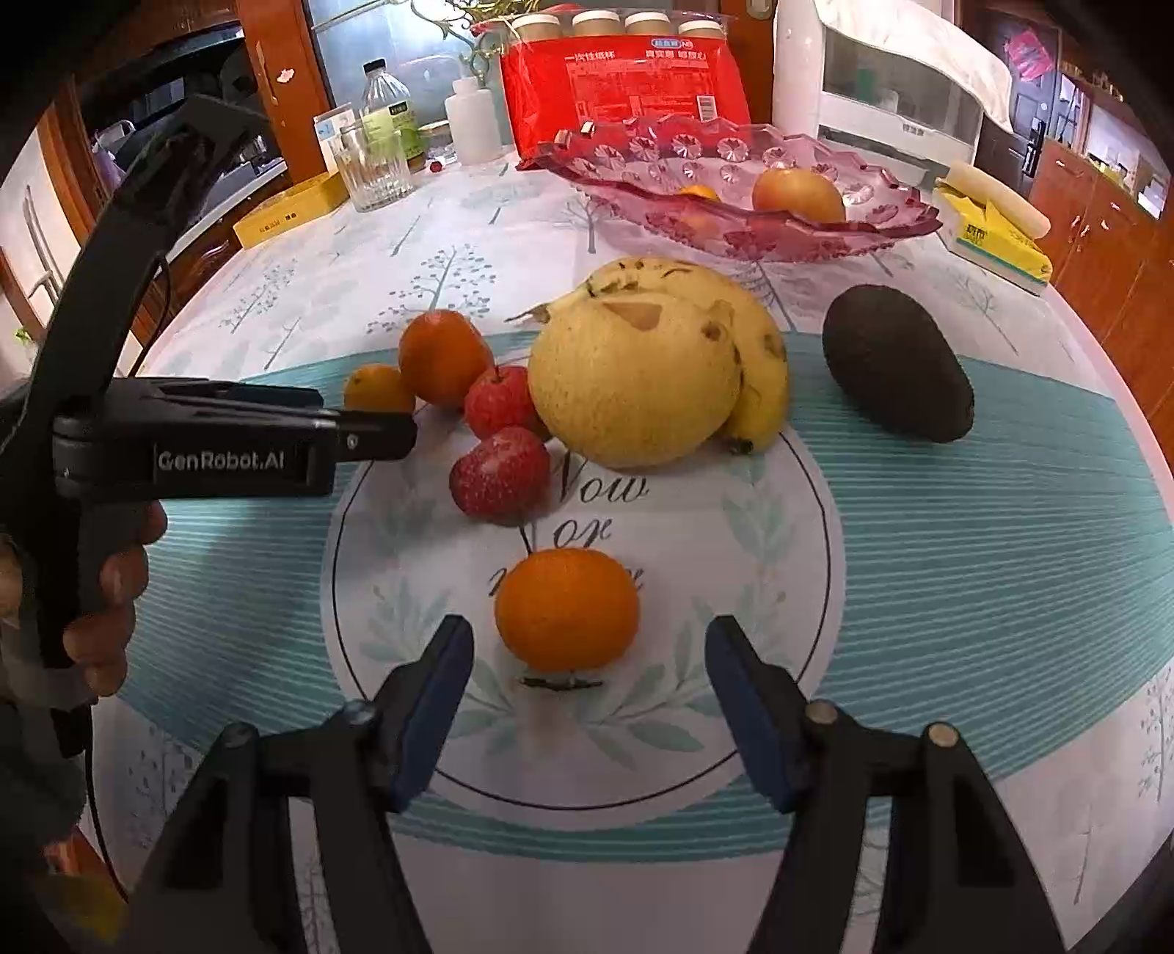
(1) Suppose the mandarin doesn't move. Would the apple have to travel farther from the camera or closer to the camera to reach it?
Solution: Closer
(2) is a 2 centimetres opening between the fingers too small for the mandarin?
Solution: Yes
(3) To drag the mandarin across to the apple, does it go up or down in the image?
Solution: Up
